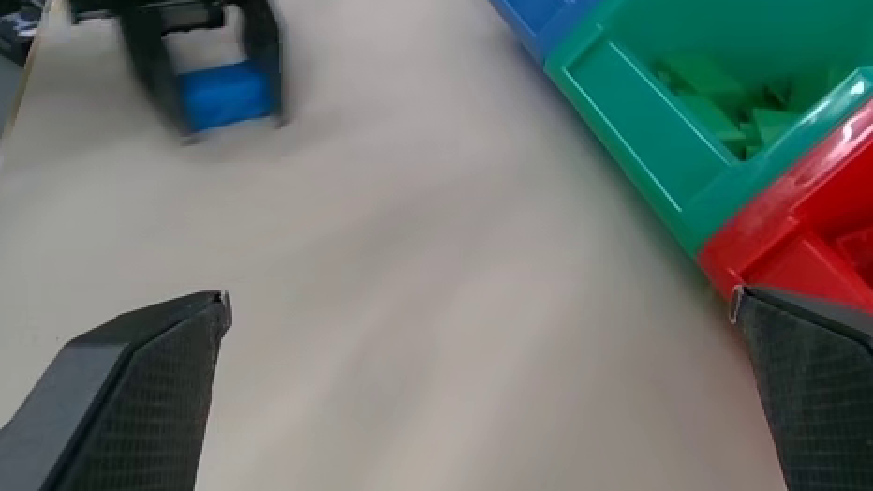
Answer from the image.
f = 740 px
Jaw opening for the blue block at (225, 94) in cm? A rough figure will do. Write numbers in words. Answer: two centimetres
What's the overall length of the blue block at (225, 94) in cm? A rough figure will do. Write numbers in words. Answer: three centimetres
